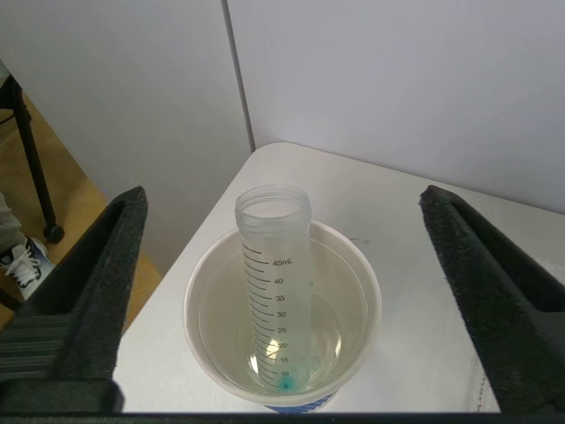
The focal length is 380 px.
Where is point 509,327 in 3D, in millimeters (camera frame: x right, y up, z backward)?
(49, -25, -85)

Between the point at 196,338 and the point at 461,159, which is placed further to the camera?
the point at 461,159

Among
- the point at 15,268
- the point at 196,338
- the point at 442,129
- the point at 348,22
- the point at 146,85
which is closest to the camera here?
the point at 196,338

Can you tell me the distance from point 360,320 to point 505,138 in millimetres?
170

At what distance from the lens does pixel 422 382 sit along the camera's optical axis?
0.229m

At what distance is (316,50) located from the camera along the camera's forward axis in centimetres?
26.1

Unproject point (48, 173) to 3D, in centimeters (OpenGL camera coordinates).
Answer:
(-98.2, 16.2, -151.4)

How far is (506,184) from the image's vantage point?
278mm

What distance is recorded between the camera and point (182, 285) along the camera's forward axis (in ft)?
0.918

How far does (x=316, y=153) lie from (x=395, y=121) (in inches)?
3.08

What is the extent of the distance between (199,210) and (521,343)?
541mm

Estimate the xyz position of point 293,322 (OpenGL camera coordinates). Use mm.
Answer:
(4, -49, -171)

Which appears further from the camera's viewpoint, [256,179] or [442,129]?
[256,179]

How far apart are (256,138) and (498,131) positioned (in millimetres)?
203

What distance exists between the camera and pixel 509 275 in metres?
0.090

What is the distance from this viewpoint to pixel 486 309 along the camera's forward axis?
0.307ft

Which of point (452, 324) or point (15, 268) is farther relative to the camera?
point (15, 268)

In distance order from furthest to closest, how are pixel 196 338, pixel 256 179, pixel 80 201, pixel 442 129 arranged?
pixel 80 201, pixel 256 179, pixel 442 129, pixel 196 338

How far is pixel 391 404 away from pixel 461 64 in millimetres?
201

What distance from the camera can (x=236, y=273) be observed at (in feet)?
0.629

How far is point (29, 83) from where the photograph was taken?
540 millimetres

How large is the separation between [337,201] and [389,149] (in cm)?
5.7

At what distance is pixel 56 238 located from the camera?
1298mm
